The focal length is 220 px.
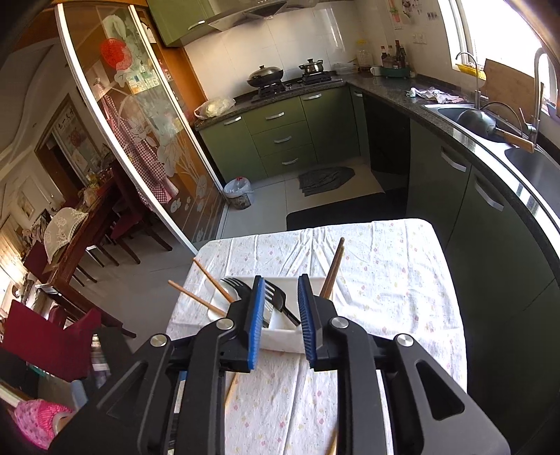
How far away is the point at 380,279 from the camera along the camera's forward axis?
35.8 cm

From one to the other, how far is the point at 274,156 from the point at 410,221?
5.187 feet

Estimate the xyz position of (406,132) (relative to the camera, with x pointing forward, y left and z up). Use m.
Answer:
(0.785, -0.585, 0.451)

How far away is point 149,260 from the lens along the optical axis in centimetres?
186.6

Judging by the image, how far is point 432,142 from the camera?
598 mm

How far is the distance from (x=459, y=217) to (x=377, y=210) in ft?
2.75

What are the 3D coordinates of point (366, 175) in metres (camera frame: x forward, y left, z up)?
(1.699, -0.757, 0.477)

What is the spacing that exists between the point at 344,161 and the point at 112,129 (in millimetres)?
1862

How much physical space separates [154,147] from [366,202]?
4.876 feet

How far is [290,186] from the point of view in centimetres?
194.6

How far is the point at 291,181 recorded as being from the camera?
78.77 inches

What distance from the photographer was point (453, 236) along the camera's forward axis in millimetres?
607

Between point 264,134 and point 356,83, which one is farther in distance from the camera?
point 264,134

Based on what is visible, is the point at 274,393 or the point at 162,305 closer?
the point at 274,393

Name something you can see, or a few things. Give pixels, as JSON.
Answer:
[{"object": "caddy", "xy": [280, 341]}]

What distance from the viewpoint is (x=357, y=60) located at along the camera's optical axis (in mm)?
1520

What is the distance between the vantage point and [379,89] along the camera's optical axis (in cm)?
95.5

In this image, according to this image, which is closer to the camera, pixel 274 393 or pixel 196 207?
pixel 274 393
